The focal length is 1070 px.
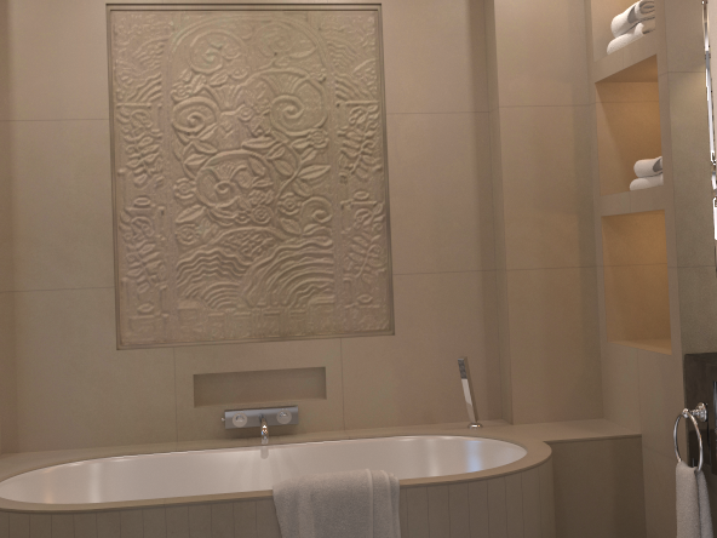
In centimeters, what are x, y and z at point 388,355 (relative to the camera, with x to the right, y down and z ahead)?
(12, 34, 427)

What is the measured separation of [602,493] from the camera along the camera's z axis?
3.83 meters

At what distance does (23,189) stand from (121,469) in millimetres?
1105

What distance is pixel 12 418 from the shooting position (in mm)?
4088

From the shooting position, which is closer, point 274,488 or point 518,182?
point 274,488

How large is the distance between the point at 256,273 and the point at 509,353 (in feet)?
3.40

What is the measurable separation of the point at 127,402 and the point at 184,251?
2.00 feet

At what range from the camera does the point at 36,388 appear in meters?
4.10

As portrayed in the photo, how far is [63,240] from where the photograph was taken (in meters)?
4.10

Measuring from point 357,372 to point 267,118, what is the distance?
1063 mm

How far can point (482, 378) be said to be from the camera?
14.2 feet

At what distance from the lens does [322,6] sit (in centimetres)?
424

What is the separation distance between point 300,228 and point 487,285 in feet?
2.57

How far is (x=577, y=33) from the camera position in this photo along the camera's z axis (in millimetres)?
4205

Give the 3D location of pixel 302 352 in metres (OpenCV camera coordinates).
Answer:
(-0.22, 0.32, 4.22)

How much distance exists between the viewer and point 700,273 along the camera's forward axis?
3.48 meters

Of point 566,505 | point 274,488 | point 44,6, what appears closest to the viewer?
point 274,488

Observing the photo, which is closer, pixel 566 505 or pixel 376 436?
pixel 566 505

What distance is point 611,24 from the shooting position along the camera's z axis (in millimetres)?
4143

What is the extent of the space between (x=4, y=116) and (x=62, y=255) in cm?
56

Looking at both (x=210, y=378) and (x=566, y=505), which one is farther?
(x=210, y=378)

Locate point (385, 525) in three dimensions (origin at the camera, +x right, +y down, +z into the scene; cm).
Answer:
(8, 74, 315)

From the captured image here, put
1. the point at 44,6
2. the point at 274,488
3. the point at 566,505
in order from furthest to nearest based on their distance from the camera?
the point at 44,6 > the point at 566,505 > the point at 274,488
